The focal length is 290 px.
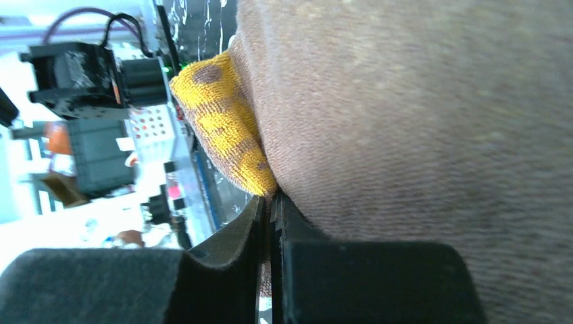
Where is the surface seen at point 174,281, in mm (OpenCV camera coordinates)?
(-13, 13, 33)

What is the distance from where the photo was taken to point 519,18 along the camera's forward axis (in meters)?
0.052

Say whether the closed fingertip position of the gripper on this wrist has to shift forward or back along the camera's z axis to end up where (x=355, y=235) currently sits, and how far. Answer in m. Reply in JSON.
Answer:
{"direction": "back", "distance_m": 0.049}

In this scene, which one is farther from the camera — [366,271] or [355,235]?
[355,235]

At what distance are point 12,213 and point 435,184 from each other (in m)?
2.836

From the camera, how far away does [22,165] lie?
2.140m

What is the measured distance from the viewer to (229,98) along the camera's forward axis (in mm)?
148

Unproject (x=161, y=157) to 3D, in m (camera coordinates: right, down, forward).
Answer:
(-0.320, -0.019, 0.744)

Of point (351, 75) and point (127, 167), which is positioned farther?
point (127, 167)

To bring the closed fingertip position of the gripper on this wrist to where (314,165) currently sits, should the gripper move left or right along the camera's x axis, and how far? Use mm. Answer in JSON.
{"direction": "right", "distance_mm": 19}

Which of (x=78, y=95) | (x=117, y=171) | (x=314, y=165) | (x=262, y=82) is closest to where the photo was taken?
(x=314, y=165)

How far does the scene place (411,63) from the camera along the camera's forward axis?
74 mm

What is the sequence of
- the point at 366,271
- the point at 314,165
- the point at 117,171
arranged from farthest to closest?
the point at 117,171 → the point at 314,165 → the point at 366,271

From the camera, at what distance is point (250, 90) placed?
5.78 inches

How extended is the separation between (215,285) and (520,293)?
64 millimetres

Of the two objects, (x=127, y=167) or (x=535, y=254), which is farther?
(x=127, y=167)

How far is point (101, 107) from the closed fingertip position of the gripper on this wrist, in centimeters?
29.6

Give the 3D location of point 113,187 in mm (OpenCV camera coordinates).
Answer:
(-1299, 168, 2185)

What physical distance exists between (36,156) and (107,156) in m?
0.535

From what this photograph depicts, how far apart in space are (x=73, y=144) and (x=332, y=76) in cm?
258.7

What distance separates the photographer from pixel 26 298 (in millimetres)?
30

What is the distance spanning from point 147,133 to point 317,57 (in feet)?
1.819

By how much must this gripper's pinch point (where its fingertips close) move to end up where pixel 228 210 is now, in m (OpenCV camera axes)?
(-0.052, 0.029, 0.151)

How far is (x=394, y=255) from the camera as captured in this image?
34 mm

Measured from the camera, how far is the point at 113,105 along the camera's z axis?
35.1 cm

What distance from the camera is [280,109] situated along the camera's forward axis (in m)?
0.125

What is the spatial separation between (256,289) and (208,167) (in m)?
0.284
